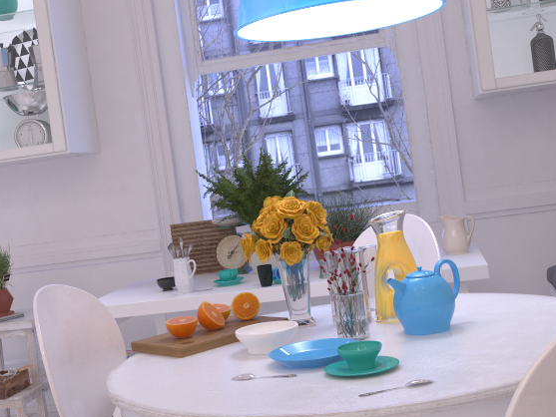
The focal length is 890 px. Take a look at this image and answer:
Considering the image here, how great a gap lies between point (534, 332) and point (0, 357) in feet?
9.97

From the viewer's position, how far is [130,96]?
427 cm

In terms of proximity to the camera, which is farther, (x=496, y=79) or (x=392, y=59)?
(x=392, y=59)

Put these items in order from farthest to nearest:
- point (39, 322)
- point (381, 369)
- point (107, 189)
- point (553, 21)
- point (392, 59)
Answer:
1. point (392, 59)
2. point (107, 189)
3. point (553, 21)
4. point (39, 322)
5. point (381, 369)

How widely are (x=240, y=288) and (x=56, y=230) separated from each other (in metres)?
1.47

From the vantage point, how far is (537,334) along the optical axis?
1844 mm

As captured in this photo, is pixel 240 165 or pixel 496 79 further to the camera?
pixel 240 165

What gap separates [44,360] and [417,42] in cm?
274

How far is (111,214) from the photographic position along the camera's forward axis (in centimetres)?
433

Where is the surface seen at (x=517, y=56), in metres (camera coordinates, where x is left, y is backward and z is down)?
(-0.97, -3.60, -0.62)

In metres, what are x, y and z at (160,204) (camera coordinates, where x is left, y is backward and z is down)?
(0.57, -4.27, -0.02)

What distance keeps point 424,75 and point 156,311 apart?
1.69 metres

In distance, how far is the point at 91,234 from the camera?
435 centimetres

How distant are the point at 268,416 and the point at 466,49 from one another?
287cm

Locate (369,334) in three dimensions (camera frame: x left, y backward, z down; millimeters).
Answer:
(-210, -2039, 289)

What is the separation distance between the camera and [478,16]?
3.61 meters

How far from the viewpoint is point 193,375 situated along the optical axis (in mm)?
1881

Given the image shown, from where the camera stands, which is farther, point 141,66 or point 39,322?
point 141,66

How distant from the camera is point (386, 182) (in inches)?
292

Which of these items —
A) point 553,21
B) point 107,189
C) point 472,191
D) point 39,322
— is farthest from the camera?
point 107,189

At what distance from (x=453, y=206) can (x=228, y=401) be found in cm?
261

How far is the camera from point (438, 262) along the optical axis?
206 cm

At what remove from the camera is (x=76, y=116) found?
4064 mm
